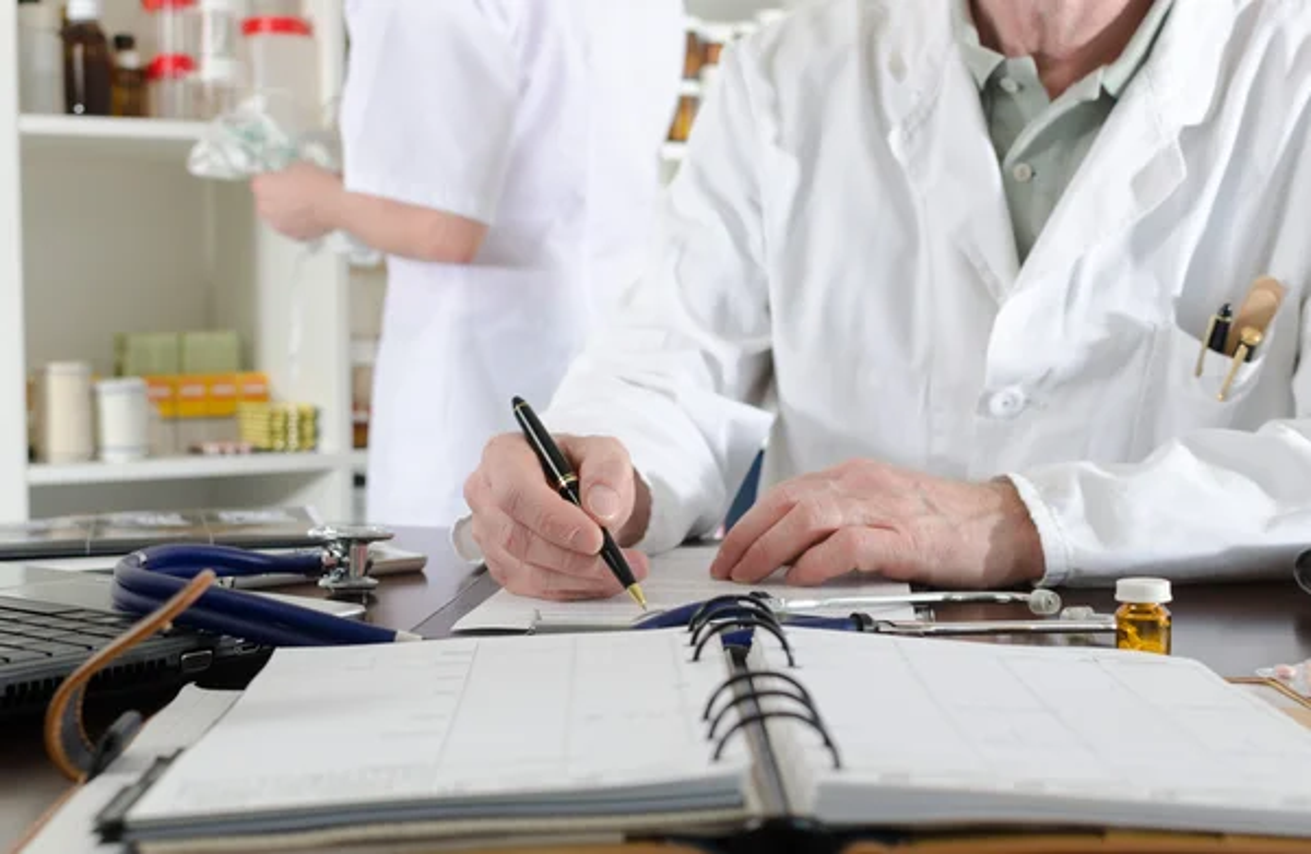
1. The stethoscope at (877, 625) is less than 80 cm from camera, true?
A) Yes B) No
B)
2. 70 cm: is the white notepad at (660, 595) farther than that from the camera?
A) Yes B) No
A)
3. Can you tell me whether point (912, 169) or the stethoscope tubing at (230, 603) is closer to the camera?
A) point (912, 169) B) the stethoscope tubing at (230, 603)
B)
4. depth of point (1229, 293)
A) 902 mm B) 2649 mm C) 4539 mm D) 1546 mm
D)
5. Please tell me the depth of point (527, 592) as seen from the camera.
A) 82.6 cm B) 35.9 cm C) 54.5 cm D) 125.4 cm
D)
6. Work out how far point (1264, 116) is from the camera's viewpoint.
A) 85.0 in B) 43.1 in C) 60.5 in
C)
